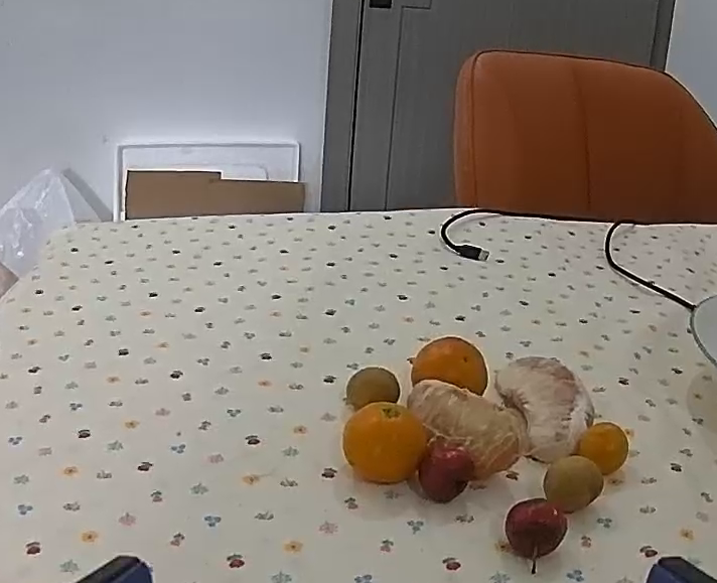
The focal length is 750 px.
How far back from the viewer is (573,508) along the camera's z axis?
12.67 inches

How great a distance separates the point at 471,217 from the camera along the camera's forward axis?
28.20 inches

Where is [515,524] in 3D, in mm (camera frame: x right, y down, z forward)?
(65, 96, 296)

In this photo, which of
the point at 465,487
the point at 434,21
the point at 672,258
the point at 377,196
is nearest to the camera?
the point at 465,487

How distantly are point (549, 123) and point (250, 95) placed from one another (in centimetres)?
111.7

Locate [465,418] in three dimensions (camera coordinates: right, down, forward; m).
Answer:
(0.051, 0.060, 0.351)

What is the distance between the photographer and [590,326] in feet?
1.679

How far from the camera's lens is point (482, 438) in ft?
1.123

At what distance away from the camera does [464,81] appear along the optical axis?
803 millimetres

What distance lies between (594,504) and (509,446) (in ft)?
0.170

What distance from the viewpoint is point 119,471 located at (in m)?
0.340

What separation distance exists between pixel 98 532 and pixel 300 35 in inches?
64.91

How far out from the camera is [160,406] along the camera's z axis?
393 millimetres

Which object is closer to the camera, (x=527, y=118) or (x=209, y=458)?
(x=209, y=458)

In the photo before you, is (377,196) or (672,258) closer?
(672,258)

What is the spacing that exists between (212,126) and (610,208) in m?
1.188

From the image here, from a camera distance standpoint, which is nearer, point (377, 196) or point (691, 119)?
point (691, 119)

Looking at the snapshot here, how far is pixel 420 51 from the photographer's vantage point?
71.48 inches

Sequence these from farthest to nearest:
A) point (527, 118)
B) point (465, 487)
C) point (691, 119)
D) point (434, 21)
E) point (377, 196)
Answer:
point (377, 196) → point (434, 21) → point (691, 119) → point (527, 118) → point (465, 487)

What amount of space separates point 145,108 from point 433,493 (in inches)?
65.92

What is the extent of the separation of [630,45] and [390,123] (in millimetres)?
684

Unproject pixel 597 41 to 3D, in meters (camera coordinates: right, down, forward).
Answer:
(0.617, -0.674, 1.838)

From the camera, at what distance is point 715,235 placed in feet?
2.421
